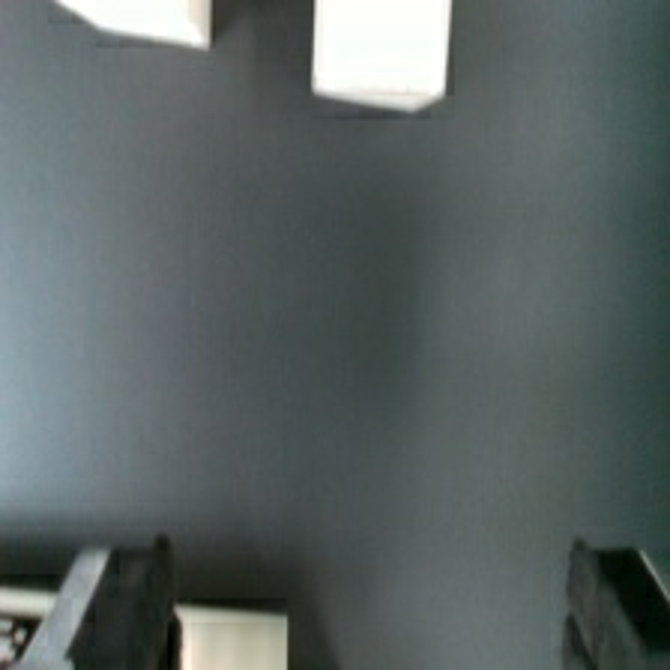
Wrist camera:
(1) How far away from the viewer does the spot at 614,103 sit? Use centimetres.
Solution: 14.6cm
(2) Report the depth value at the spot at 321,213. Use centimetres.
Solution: 14.1cm
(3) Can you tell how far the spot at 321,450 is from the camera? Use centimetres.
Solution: 14.9cm
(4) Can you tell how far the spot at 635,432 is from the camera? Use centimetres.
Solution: 15.9cm
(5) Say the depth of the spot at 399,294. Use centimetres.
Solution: 14.6cm
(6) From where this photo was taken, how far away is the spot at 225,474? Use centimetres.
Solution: 14.6cm
